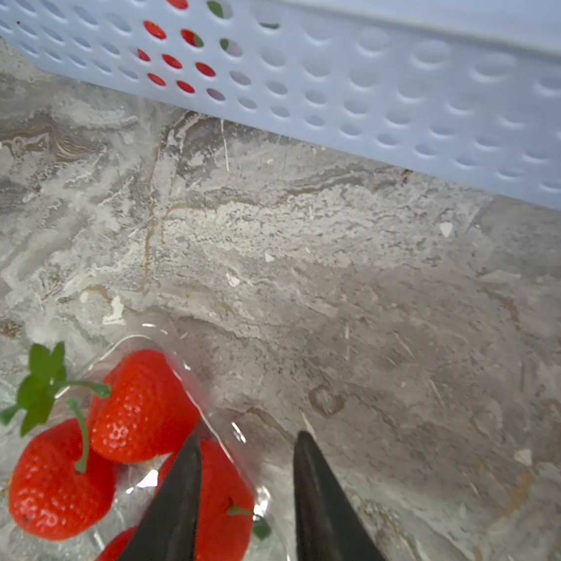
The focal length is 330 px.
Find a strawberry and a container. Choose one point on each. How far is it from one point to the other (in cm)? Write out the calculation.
Strawberry: pixel (140, 425), depth ≈ 12.4 cm
Container: pixel (147, 331), depth ≈ 16.1 cm
Gap across the image ≈ 2.8 cm
Depth gap = 16.1 - 12.4 = 3.7 cm
Straight-line distance = √(gap across the image² + depth gap²) = √(2.8² + 3.7²) = 4.6 cm
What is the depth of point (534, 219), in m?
0.139
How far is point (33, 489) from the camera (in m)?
0.126
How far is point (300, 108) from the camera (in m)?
0.131
